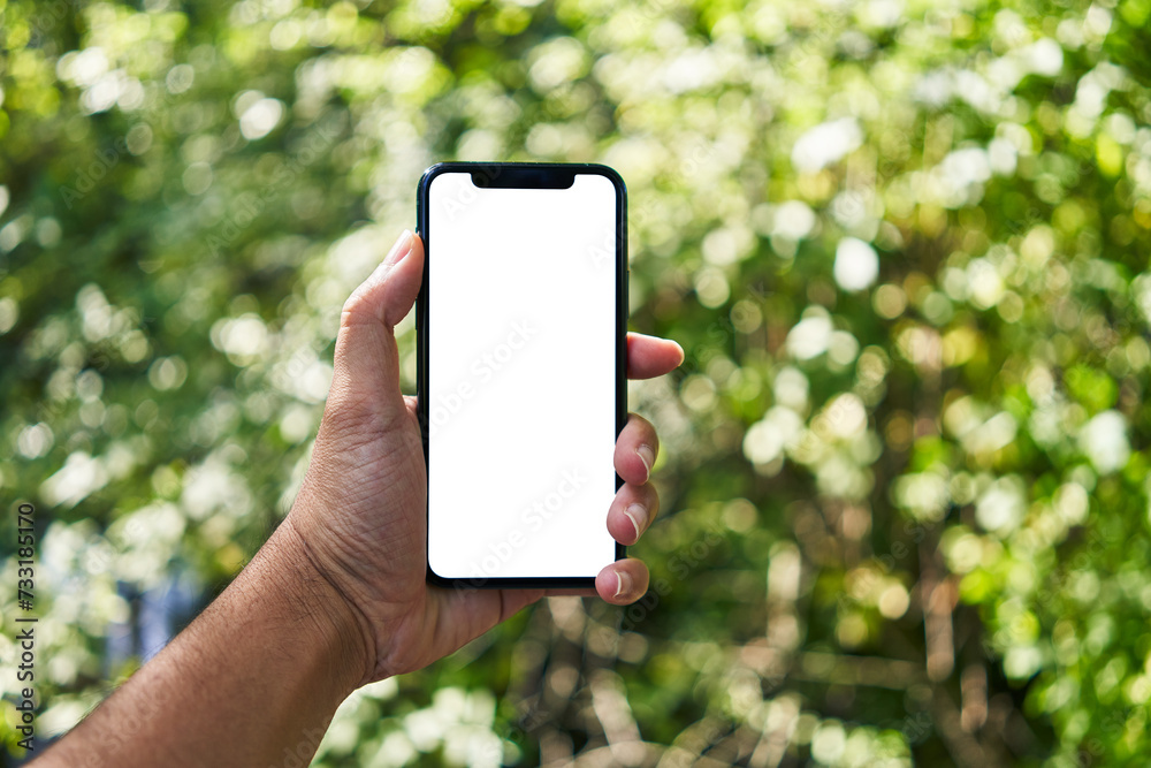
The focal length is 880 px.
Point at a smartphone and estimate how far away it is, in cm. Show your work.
Position in the image: (520, 370)
Endpoints: (517, 584), (520, 162)
Size in the image = sqrt((520 - 517)**2 + (584 - 162)**2) = 422 px
True size ~ 14.4 cm
Depth = focal length * true size / size in the image = 880 * 14.4 / 422 = 30.0 cm
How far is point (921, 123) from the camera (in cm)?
38.1
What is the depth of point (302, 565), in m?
0.28
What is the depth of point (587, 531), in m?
0.30
